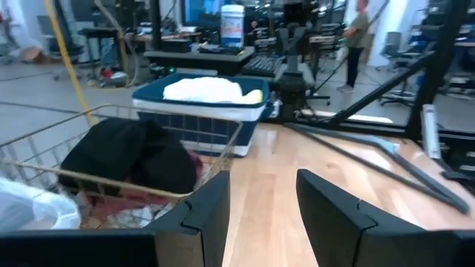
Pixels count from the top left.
(1) How far must the arm move sideways so the gripper is aligned with the black cloth @ (128, 149)? (Unit: metres)
Solution: The side-to-side move that centers the gripper on the black cloth @ (128, 149) is 0.154 m left.
(2) find the forward offset of the black cloth @ (128, 149) from the fingertips along the tool axis
(Unit: metres)
Solution: To be level with the black cloth @ (128, 149), the gripper must still advance 0.186 m.
